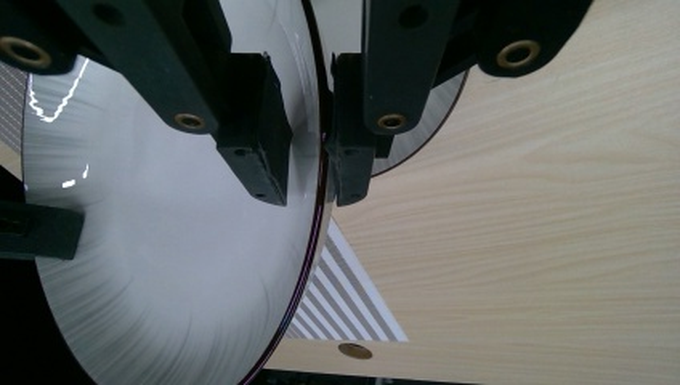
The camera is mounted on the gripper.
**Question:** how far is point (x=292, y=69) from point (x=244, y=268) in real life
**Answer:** Estimated: 73 millimetres.

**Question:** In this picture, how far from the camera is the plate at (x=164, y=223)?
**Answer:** Around 161 millimetres.

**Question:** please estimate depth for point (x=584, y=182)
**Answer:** The depth is 223 millimetres.

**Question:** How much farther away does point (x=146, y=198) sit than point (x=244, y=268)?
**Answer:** My estimate is 38 millimetres.

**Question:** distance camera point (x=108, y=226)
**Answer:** Estimated at 170 millimetres.

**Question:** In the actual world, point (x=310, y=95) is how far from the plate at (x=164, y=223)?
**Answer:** They're about 106 millimetres apart.

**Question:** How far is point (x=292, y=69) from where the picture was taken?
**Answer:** Maybe 99 millimetres.

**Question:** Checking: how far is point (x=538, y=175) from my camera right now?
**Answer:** It's 229 millimetres away.

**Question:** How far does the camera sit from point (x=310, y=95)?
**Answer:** Point (x=310, y=95) sits about 97 millimetres away.

